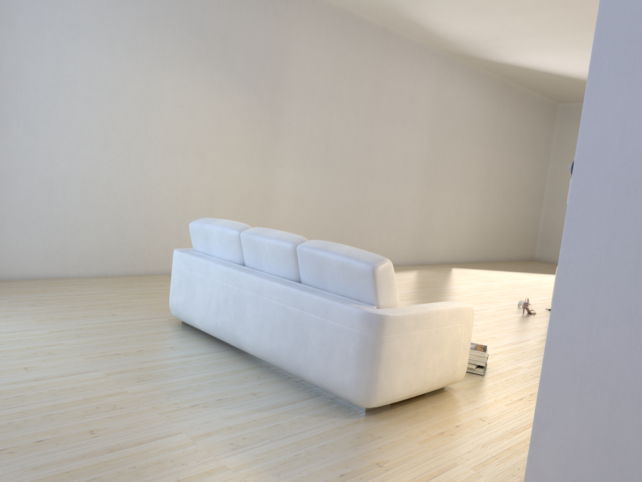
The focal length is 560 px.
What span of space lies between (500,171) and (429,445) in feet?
30.5

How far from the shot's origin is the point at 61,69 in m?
5.15

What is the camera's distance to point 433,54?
903cm

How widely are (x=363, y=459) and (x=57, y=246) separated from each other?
407 centimetres

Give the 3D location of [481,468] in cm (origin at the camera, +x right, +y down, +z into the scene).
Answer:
(73, 103, 252)

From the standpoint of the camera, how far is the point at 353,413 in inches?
117

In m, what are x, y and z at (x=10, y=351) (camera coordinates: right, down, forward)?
(-1.85, 0.66, 3.31)

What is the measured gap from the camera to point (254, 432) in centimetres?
262

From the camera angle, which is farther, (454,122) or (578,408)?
(454,122)

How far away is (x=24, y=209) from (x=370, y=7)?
496 centimetres

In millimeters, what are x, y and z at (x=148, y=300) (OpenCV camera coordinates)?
(-1522, 530, 4919)

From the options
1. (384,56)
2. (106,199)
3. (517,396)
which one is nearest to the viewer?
(517,396)

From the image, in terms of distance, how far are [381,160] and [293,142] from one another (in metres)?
1.82

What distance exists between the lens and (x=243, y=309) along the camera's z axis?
142 inches

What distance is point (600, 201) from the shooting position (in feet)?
6.79

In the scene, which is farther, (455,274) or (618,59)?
(455,274)

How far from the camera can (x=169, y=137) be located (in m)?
6.00

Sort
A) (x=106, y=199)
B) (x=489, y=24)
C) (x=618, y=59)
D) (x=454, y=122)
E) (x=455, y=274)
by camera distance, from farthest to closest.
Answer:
(x=454, y=122) > (x=455, y=274) > (x=489, y=24) > (x=106, y=199) > (x=618, y=59)

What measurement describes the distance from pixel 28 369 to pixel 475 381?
8.98ft

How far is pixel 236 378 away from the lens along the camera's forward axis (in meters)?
3.30

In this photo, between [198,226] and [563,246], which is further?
[198,226]

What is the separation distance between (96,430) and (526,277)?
27.8ft

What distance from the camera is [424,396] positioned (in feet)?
11.0
